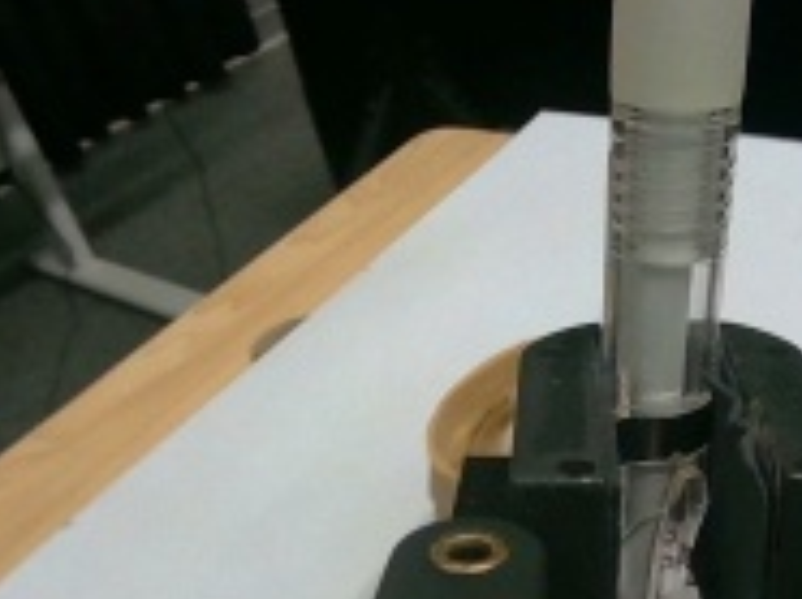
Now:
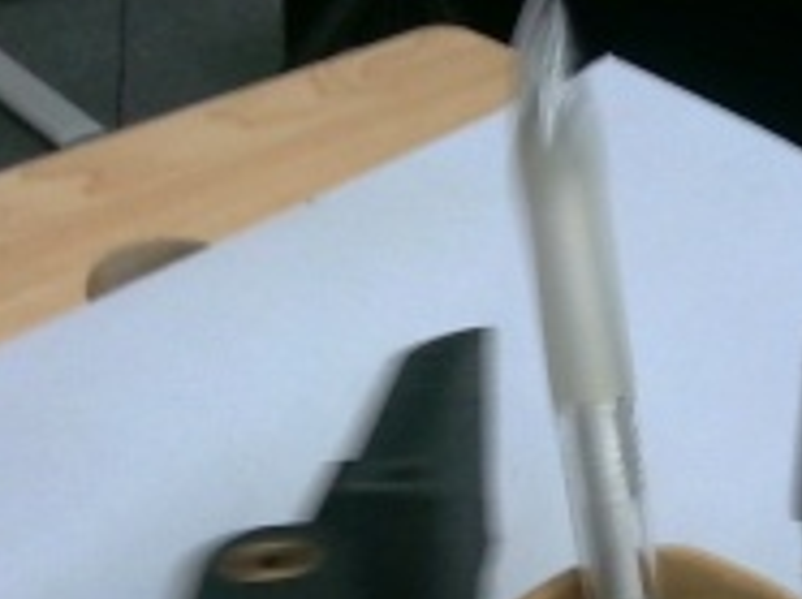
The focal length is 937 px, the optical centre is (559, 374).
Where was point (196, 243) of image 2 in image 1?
[302, 317]
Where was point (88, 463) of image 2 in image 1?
[282, 434]
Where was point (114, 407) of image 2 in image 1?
[287, 406]
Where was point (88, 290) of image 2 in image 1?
[252, 358]
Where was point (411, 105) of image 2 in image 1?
[417, 191]
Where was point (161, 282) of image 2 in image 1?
[292, 339]
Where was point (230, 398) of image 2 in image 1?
[347, 384]
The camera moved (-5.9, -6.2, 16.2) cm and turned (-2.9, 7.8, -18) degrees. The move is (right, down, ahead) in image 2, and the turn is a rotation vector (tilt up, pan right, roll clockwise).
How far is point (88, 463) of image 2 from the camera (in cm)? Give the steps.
Same point in image 1: (282, 434)
Lens distortion: small
Corrected for the turn = (282, 434) rotated by (2.9, -7.8, 18) degrees = (141, 275)
Shift in y = 275 − 463 = -188 px
Pixels from centre = 275 − 374 = -99 px
Depth = (focal length × move down − pixels from centre × move ahead) ÷ shift = (937 × (-6.2) − (-99) × 16.2) ÷ (-188) = (-5809.4 − (-1603.8)) ÷ (-188) = -4205.6 ÷ (-188) = 22.4 cm
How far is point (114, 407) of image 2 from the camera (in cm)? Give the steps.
Same point in image 1: (287, 406)
Lens distortion: small
Corrected for the turn = (287, 406) rotated by (2.9, -7.8, 18) degrees = (155, 249)
Shift in y = 249 − 407 = -158 px
Pixels from centre = 249 − 374 = -125 px
Depth = (focal length × move down − pixels from centre × move ahead) ÷ shift = (937 × (-6.2) − (-125) × 16.2) ÷ (-158) = (-5809.4 − (-2025)) ÷ (-158) = -3784.4 ÷ (-158) = 24.0 cm
